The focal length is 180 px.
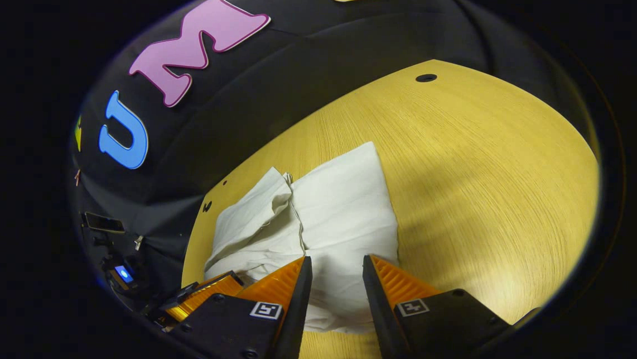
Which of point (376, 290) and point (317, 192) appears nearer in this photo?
point (376, 290)

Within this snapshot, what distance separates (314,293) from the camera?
0.506 feet

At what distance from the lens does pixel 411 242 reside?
0.152 metres

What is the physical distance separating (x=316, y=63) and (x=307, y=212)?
1.325ft

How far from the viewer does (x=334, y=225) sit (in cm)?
20.6

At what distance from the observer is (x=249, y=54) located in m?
0.312

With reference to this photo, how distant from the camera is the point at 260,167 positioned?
0.496m

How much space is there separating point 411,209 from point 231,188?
0.548 m

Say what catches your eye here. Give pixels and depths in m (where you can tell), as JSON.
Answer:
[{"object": "blue light", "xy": [122, 273]}, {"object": "trousers", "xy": [333, 211], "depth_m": 0.223}]

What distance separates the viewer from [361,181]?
23.1 cm

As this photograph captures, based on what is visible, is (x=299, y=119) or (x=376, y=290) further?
(x=299, y=119)

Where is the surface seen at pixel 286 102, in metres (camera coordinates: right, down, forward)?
(-0.092, -0.243, 0.453)

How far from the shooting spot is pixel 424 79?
1.032 ft

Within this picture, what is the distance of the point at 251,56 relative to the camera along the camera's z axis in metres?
0.315

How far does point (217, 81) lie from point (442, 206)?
0.546 metres

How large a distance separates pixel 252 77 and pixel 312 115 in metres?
0.219

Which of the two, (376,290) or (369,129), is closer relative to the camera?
(376,290)

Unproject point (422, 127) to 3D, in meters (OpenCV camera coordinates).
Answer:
(0.163, -0.095, 0.238)
